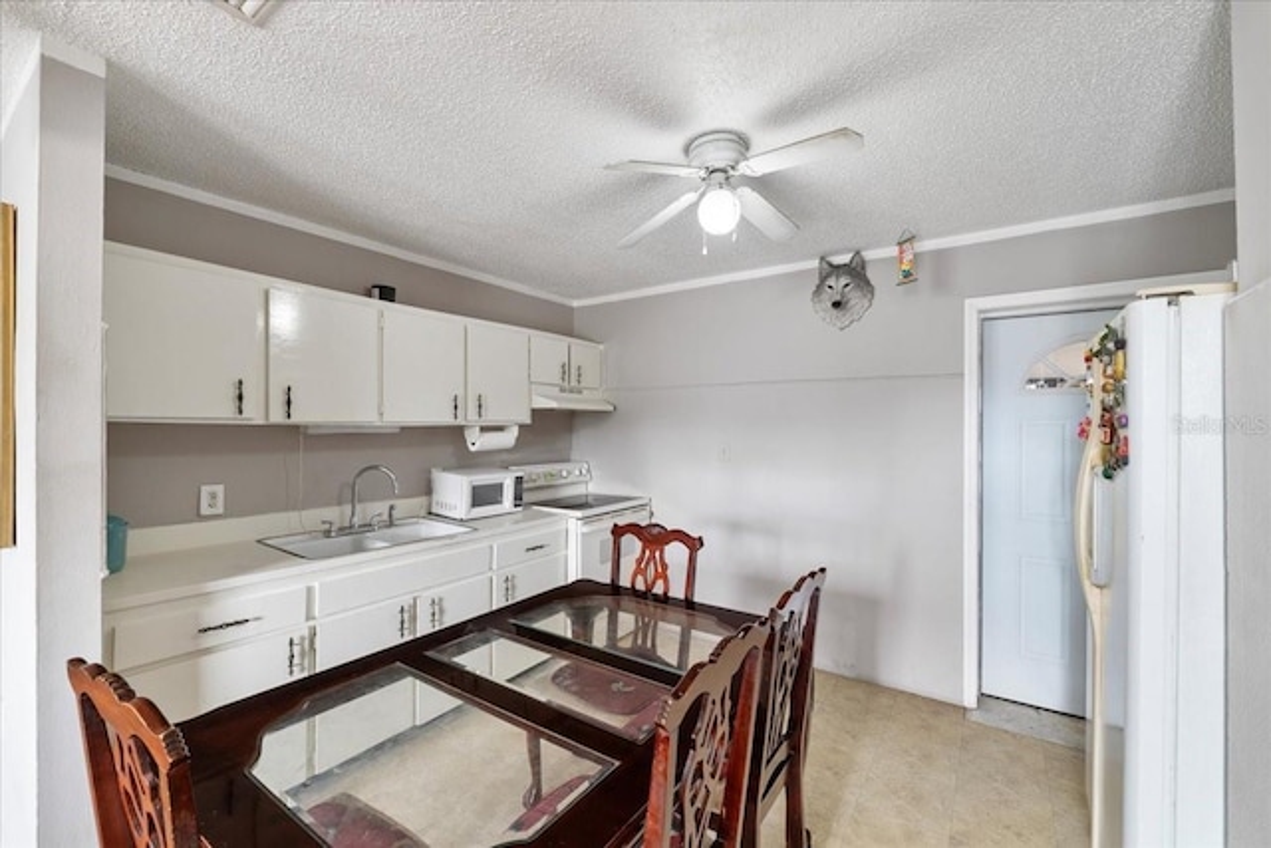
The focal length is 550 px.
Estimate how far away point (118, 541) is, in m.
1.894
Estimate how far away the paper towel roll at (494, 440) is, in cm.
334.1
